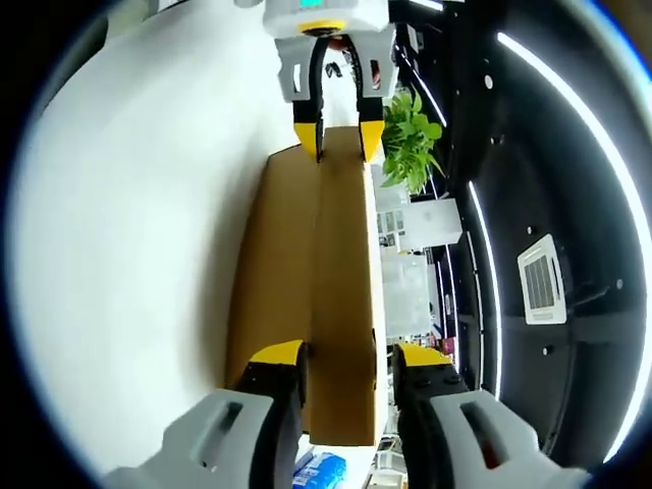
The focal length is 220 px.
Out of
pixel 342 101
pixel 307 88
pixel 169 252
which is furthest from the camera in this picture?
pixel 342 101

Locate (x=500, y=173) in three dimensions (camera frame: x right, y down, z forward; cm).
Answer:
(245.6, -116.8, 253.4)

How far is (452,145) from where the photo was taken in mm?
3851

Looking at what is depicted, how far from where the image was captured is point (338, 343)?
4.53 inches

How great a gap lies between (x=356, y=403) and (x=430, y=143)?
760 mm

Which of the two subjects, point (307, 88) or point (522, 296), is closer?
point (307, 88)

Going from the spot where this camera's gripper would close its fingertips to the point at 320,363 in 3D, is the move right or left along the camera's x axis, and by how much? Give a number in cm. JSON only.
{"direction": "left", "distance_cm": 2.4}

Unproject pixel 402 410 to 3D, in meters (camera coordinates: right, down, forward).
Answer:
(0.023, 0.063, 0.064)

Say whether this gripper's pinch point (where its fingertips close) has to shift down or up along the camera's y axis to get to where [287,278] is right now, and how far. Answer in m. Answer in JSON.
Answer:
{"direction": "up", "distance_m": 0.033}

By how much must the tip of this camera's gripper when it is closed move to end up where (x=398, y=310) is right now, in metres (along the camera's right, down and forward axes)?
(0.290, 0.277, 0.973)

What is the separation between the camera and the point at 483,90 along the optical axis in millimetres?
2132

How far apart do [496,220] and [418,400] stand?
3927mm

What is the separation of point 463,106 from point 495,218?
2242 millimetres

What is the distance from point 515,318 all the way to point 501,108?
3118 mm

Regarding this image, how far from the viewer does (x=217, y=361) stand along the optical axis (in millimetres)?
142

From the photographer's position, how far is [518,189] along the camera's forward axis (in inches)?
85.26

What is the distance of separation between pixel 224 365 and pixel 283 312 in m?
0.086

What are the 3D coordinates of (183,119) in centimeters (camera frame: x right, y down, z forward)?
(-14.2, -11.5, 12.5)

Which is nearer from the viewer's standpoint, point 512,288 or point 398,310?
point 398,310

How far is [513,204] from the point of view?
234.6 centimetres

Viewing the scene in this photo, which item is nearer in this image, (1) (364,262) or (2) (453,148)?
(1) (364,262)

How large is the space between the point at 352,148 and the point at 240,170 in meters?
0.124

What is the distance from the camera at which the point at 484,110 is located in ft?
7.742

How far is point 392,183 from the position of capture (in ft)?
2.484

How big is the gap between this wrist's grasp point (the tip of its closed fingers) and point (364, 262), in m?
0.048

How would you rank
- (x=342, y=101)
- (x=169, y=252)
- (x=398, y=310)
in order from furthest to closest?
(x=398, y=310) > (x=342, y=101) > (x=169, y=252)

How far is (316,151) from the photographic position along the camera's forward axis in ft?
0.642
